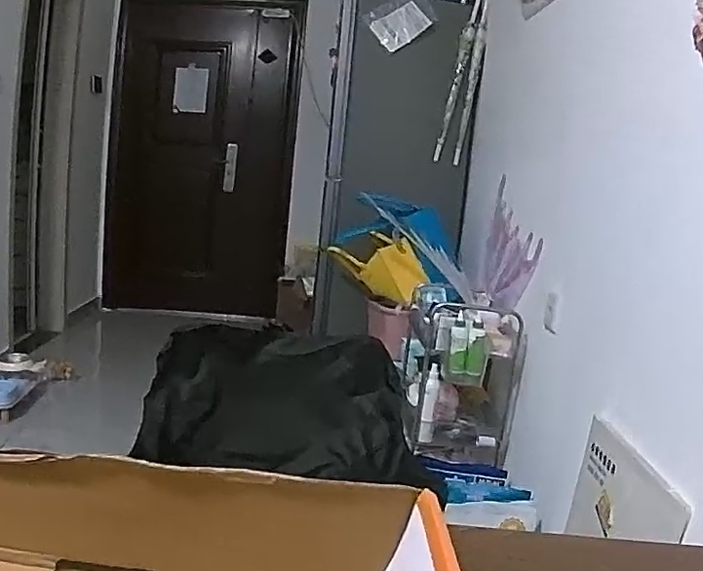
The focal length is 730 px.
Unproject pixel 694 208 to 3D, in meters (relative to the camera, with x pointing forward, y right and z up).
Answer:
(1.105, 0.559, 0.157)

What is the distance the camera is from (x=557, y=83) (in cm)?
187.7

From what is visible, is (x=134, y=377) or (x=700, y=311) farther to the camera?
(x=134, y=377)

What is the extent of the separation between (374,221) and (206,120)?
214.8 cm

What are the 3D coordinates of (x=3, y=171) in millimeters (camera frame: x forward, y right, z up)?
(3051, -1550, 598)

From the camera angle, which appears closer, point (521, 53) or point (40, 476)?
point (40, 476)

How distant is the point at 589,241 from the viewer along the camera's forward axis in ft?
5.109

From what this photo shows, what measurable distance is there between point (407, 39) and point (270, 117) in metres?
1.856

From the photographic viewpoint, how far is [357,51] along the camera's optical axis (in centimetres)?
281.6

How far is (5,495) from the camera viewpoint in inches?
13.56

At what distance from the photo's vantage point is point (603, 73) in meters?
1.557

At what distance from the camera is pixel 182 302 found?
4641 millimetres

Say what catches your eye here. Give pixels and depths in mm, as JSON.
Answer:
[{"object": "box", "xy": [131, 509], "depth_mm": 347}]

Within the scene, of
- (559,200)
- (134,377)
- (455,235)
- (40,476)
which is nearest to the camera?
(40,476)

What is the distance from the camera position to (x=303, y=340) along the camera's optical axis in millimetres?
1496

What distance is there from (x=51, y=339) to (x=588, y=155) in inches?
118.55

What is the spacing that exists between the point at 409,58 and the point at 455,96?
0.237 m

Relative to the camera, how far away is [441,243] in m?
2.474
